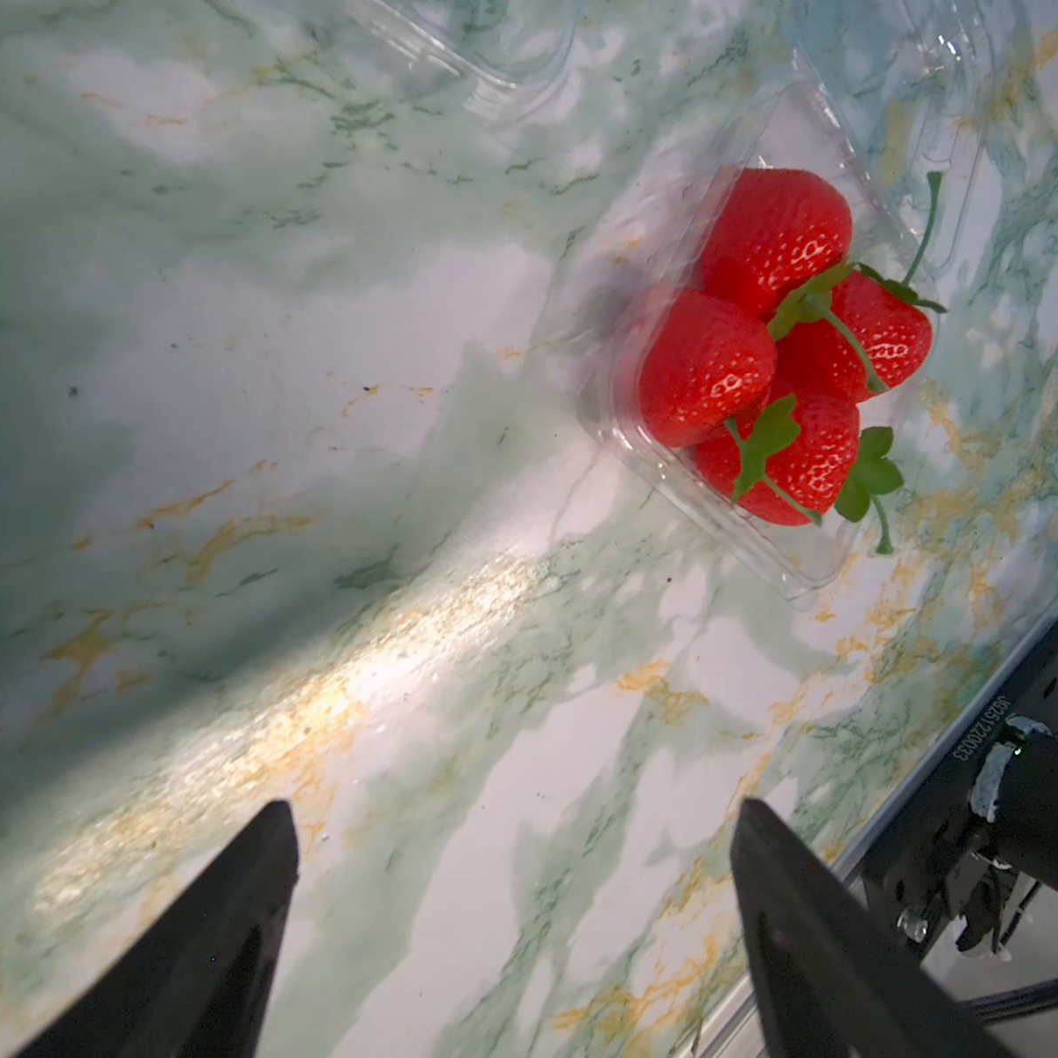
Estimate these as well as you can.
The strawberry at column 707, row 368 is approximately 2.9 centimetres in width.
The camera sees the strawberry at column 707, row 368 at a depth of 14.7 centimetres.
